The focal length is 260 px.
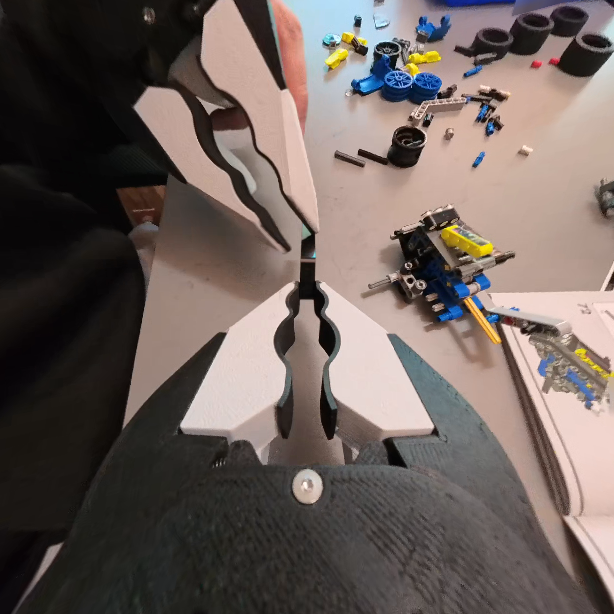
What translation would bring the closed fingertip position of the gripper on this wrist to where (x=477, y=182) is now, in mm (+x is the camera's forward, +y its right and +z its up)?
(86, 157, 100)

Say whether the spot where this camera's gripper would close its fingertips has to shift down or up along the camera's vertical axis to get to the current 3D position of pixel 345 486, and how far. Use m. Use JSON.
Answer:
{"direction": "down", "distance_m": 0.049}

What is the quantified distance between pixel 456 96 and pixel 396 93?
0.072m

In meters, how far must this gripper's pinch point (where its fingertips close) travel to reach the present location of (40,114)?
0.269

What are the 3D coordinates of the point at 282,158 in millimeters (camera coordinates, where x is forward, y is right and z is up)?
(126, -12, 73)

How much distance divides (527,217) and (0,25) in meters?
0.424

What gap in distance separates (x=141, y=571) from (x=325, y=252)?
0.196m

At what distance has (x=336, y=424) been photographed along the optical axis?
73 mm

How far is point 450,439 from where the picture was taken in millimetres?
62

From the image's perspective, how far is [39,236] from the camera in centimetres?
19.2

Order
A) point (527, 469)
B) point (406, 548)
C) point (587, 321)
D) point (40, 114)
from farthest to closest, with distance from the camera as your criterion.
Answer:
point (40, 114) → point (587, 321) → point (527, 469) → point (406, 548)

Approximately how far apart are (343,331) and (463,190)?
22.3 cm

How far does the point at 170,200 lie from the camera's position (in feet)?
0.768

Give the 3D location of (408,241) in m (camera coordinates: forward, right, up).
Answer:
(0.193, 0.076, 0.049)

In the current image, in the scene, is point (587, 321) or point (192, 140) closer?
point (192, 140)

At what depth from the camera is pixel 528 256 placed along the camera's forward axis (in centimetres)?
20.7

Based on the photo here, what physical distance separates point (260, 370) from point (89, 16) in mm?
174

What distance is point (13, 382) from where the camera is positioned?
0.508ft

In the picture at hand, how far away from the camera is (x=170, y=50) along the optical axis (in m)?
0.125

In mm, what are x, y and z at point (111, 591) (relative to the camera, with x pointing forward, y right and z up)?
(38, -29, -42)

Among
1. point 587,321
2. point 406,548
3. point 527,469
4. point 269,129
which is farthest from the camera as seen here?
point 587,321

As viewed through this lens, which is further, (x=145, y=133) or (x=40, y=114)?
(x=40, y=114)

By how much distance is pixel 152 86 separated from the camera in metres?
0.126

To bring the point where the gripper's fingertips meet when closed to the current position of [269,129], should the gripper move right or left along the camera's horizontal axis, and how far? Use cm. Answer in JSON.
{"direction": "left", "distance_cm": 1.8}

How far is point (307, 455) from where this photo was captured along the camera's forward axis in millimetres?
155

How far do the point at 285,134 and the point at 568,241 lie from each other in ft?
0.799
